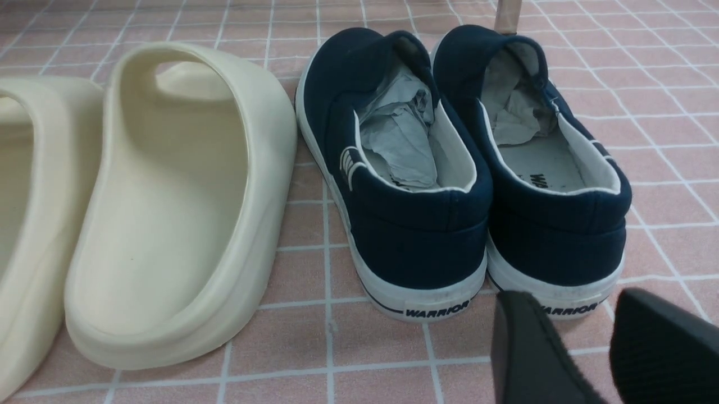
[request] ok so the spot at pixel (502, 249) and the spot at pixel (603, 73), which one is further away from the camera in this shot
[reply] spot at pixel (603, 73)
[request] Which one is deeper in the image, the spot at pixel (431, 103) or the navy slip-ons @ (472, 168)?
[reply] spot at pixel (431, 103)
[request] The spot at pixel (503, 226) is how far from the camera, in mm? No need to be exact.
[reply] 252
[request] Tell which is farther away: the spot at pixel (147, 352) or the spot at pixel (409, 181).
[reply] spot at pixel (409, 181)
